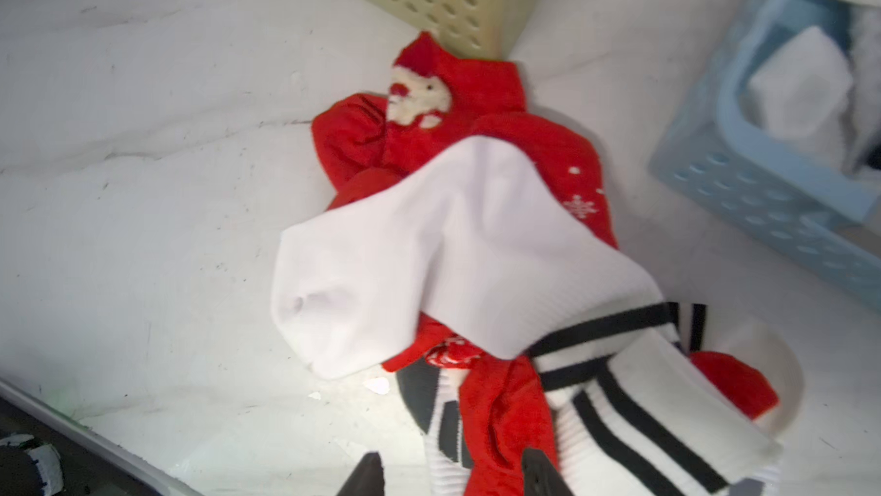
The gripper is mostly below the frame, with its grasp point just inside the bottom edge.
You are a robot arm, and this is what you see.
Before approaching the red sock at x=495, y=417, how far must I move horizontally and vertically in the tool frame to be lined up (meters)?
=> 0.023 m to the right, 0.050 m down
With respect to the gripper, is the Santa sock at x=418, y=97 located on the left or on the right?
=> Left
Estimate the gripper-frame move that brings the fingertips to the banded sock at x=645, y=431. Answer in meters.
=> 0.088 m to the right, 0.036 m down, 0.044 m forward
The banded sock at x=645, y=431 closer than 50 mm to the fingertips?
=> No
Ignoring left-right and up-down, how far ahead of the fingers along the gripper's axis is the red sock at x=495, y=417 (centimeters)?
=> 6.4 cm
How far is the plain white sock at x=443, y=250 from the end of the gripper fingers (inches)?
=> 3.7 in
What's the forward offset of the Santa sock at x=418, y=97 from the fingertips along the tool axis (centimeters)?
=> 15.8 cm
